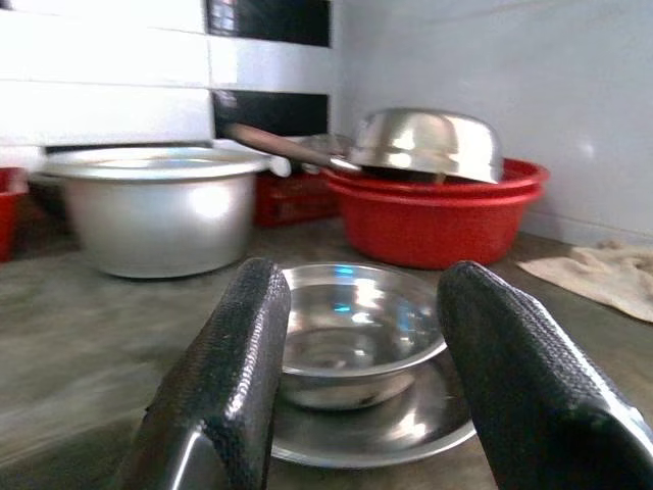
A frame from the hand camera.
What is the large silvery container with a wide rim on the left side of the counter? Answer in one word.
Pot

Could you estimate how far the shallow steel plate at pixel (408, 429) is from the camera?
22.3 cm.

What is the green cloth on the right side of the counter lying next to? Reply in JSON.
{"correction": "The cloth on the right is beige, not green", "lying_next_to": "the wall"}

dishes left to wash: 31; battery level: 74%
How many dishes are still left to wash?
31 dishes are left.

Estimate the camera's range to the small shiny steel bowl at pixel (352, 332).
30.3 cm.

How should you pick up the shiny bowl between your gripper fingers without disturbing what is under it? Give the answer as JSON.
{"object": "shiny metal bowl", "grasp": "pinch the rim gently", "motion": "lift straight up and keep it level", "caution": "smooth metal may slip, and the dish beneath should stay on the counter"}

